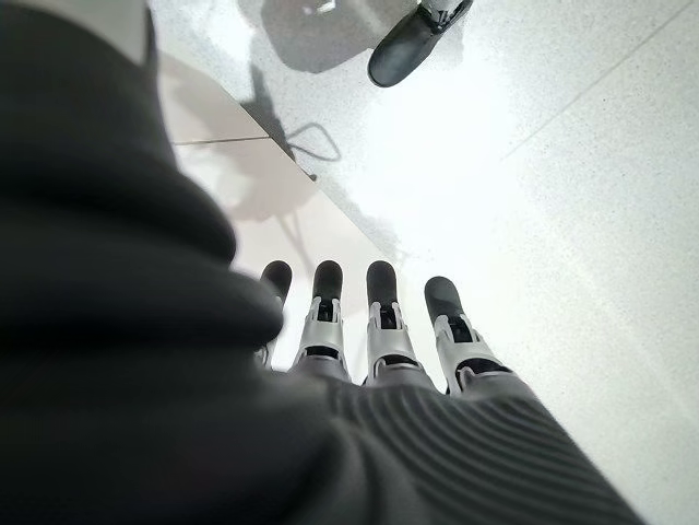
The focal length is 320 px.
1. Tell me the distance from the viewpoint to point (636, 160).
Approximately 55.2cm.
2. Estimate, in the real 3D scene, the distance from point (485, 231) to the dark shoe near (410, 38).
35.9cm
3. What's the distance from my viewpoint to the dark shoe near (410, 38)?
I'd say 47.0cm.
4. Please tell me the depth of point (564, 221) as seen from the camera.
That's 60.5cm.
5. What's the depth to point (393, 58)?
Depth: 48.5cm.
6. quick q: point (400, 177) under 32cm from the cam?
No
